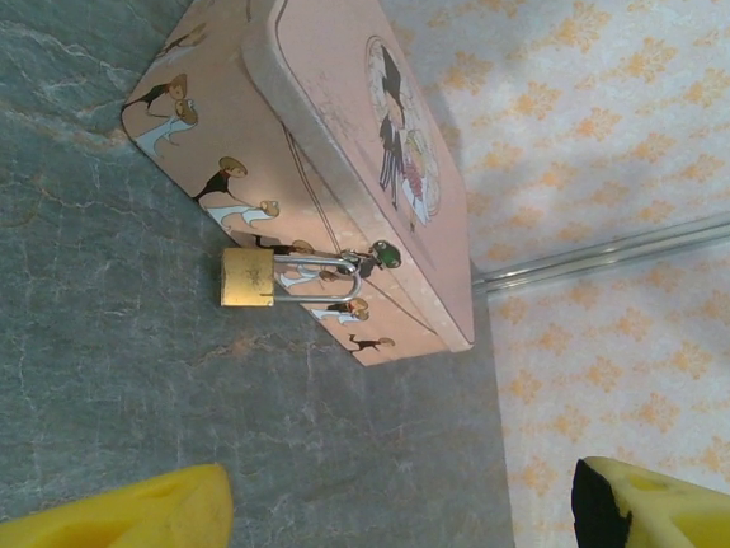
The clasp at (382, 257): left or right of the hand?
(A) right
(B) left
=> (B) left
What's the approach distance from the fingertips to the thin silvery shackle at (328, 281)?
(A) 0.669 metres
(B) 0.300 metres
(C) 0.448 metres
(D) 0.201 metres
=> (D) 0.201 metres
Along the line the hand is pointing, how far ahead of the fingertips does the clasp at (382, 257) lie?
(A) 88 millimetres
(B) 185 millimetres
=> (B) 185 millimetres
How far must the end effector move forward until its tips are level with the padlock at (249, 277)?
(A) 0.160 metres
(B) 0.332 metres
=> (A) 0.160 metres
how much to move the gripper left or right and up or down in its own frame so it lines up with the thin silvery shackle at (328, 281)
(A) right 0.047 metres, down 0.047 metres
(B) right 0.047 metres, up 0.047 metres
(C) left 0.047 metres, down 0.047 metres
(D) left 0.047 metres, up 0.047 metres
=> (C) left 0.047 metres, down 0.047 metres
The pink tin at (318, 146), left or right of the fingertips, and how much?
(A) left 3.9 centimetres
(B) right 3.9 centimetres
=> (A) left 3.9 centimetres
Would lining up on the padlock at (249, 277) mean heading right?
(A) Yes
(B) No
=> (B) No
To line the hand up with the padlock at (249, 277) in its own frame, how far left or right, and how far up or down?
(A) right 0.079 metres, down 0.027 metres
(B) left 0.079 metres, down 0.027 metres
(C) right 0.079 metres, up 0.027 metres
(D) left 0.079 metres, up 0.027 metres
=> (B) left 0.079 metres, down 0.027 metres
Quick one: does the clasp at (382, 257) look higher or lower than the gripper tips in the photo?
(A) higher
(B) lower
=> (A) higher
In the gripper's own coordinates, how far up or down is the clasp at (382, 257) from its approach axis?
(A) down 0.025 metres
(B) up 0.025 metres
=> (A) down 0.025 metres
